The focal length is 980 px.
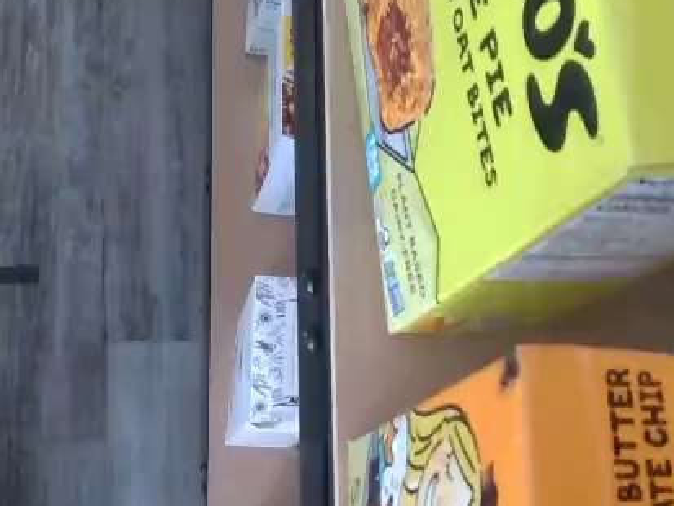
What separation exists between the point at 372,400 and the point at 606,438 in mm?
151

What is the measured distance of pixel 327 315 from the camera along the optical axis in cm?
32.2

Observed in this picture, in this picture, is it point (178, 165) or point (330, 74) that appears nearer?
point (330, 74)

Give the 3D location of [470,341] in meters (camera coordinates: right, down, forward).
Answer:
(0.043, 0.029, 0.316)

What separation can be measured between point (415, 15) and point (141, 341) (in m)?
0.793

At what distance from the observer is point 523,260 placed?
232 millimetres

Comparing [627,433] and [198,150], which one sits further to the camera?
[198,150]

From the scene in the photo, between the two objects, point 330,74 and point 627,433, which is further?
point 330,74

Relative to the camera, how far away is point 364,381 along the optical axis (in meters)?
0.309

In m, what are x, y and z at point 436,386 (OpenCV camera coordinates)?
(0.032, 0.042, 0.311)

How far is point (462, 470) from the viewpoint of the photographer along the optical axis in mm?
187

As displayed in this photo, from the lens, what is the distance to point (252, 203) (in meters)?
0.997

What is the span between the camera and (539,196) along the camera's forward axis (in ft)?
0.691

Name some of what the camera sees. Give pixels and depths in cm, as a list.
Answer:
- orange box [585,495]: 15.8 cm

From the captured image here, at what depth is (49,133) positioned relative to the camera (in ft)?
3.487

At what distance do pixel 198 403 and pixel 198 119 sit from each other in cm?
31.6

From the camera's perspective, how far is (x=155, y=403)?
39.38 inches

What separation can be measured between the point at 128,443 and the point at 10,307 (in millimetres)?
182
